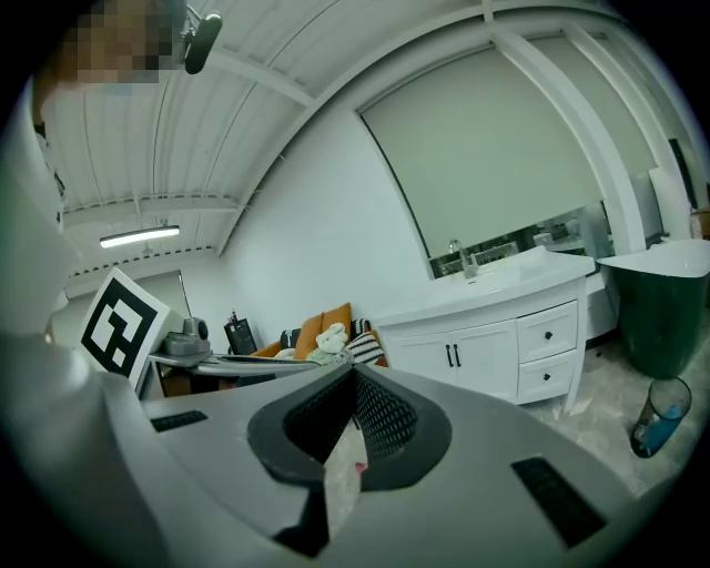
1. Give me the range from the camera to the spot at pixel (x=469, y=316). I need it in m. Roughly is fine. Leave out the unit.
0.6
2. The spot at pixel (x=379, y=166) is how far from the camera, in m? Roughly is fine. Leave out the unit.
1.2
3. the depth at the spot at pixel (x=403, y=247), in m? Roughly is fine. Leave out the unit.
1.2
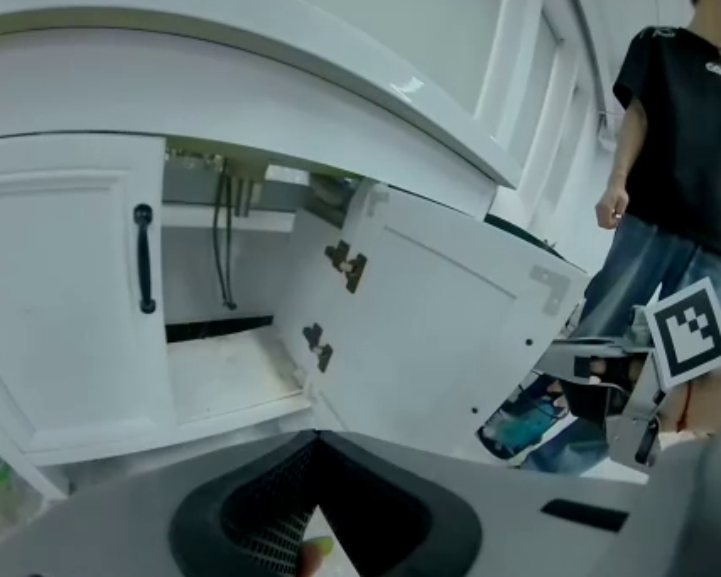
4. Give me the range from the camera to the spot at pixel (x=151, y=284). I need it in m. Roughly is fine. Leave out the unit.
0.2
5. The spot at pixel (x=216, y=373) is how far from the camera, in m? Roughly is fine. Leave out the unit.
0.5
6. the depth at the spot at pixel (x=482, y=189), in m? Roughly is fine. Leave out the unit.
0.5
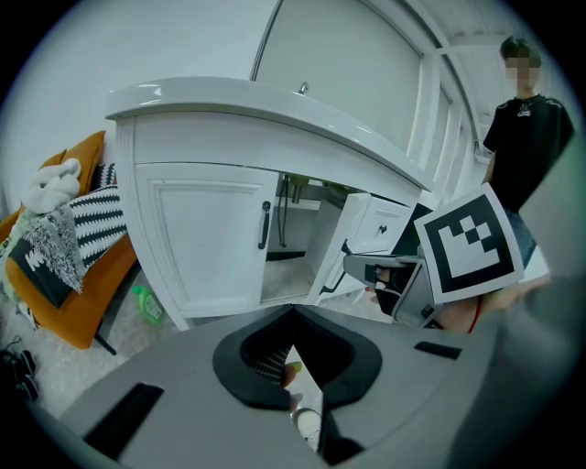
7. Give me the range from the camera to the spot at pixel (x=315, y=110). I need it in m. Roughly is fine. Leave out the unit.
0.2
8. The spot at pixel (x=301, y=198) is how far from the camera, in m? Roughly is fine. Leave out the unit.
0.8
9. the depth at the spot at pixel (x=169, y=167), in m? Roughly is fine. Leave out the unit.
0.2
